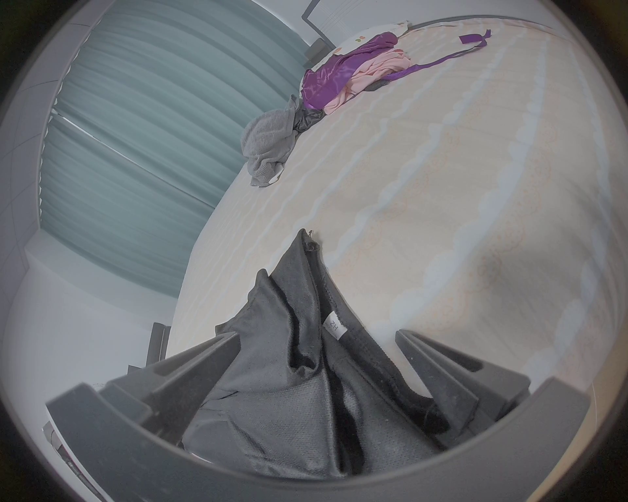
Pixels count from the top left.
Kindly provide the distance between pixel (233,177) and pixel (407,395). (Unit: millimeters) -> Best guess: 1720 millimeters.
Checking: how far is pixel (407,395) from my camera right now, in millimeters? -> The depth is 64 millimeters.
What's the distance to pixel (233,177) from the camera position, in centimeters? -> Its depth is about 139.7 centimeters.
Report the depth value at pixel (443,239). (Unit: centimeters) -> Close to 9.1 centimeters.
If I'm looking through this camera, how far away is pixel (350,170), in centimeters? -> About 18.6 centimeters.
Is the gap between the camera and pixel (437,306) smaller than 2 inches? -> no
